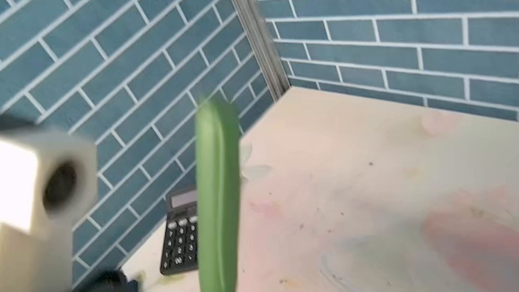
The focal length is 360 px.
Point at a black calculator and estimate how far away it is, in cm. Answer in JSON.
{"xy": [179, 260], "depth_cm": 56.0}
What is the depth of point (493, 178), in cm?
42.6
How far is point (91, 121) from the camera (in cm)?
59.1
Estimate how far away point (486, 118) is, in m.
0.480
